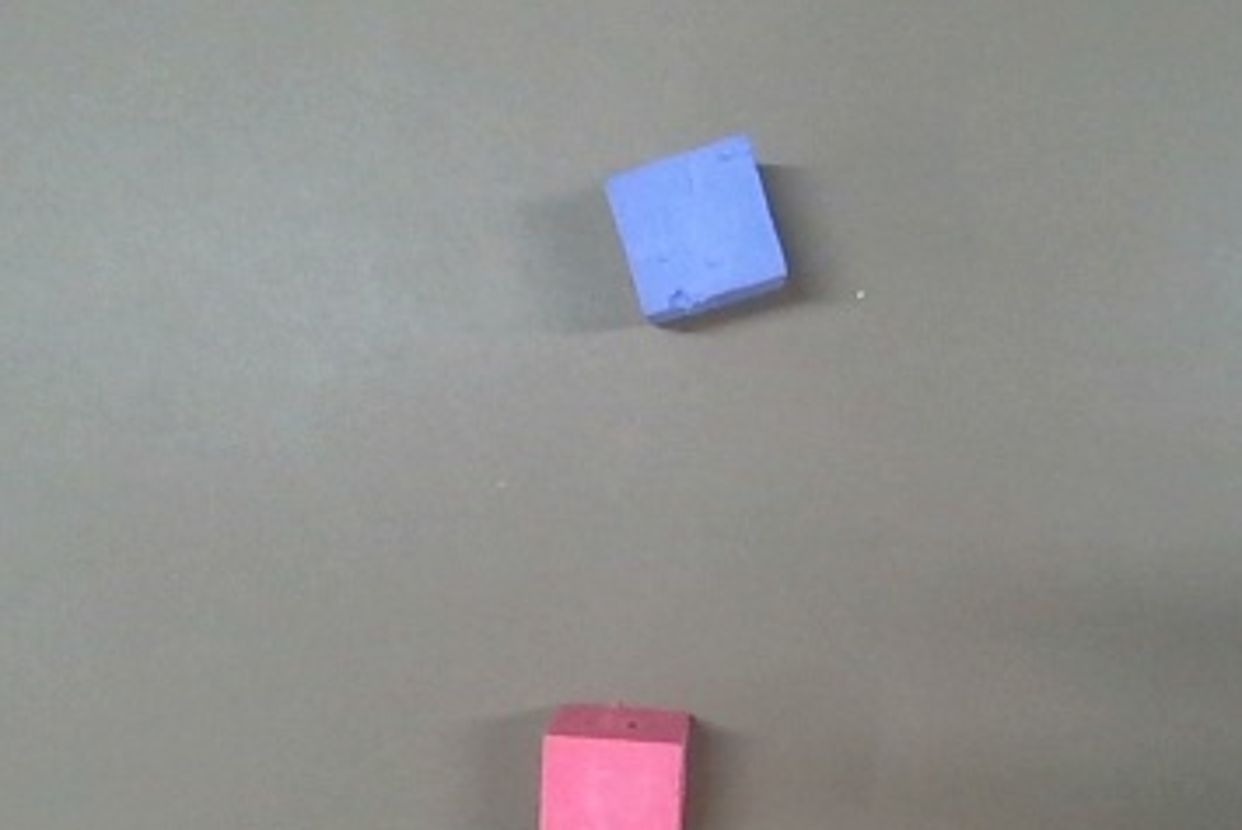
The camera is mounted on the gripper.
Q1. If a printer prints this photo starting from its bottom edge, which of the small pinkish-red foam cube at (610, 754) or the purple-blue cube at (694, 222) gets printed first?
A1. the small pinkish-red foam cube

Q2. If a loop walks image rows from top to bottom, which of the small pinkish-red foam cube at (610, 754) or the purple-blue cube at (694, 222) does it hit first?
A2. the purple-blue cube

